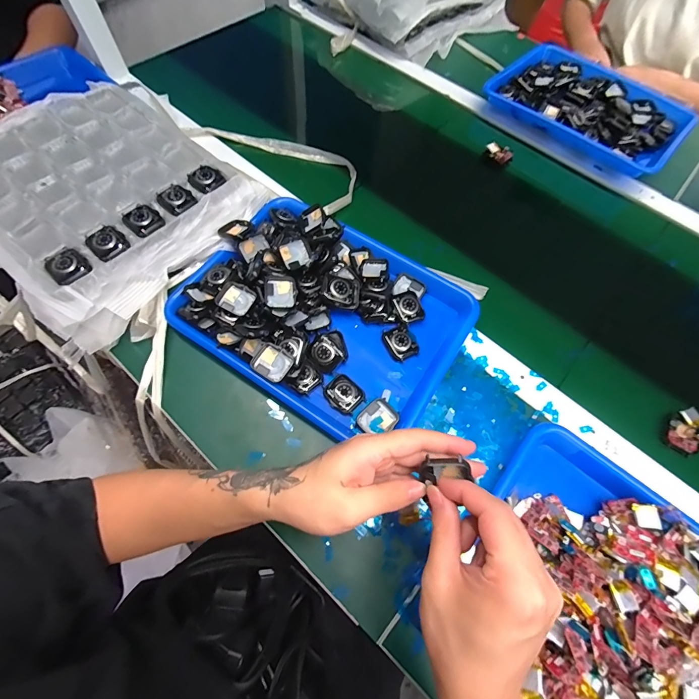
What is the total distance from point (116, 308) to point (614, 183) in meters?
0.792

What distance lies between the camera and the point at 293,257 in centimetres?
44.5

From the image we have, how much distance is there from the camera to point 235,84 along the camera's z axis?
0.843m

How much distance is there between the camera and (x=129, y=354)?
42.2cm

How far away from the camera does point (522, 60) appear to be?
666 millimetres

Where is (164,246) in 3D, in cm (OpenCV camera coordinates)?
(-22.6, -12.6, 42.4)

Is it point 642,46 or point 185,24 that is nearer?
point 642,46

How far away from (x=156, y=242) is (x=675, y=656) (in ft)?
2.042

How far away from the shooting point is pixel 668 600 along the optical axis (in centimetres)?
29.9

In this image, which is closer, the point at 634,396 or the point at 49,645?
the point at 49,645

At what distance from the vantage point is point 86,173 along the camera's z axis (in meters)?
0.457

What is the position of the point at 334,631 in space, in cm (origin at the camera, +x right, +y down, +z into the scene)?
(-1.7, 31.3, 38.6)

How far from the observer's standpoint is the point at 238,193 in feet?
1.501

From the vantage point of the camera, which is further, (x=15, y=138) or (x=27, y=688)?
(x=15, y=138)

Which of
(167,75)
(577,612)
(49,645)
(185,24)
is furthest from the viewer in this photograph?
(185,24)

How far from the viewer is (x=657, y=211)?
0.567 meters

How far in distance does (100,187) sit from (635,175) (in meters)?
0.801

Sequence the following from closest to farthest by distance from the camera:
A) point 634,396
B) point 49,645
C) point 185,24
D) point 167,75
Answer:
point 49,645 < point 634,396 < point 167,75 < point 185,24

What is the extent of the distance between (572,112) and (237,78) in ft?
2.406

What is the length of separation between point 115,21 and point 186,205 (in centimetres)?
111.0

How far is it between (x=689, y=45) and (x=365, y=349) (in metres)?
0.948

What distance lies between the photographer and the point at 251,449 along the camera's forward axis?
0.388 metres

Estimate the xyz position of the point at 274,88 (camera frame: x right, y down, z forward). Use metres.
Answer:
(-0.194, -0.672, 0.893)
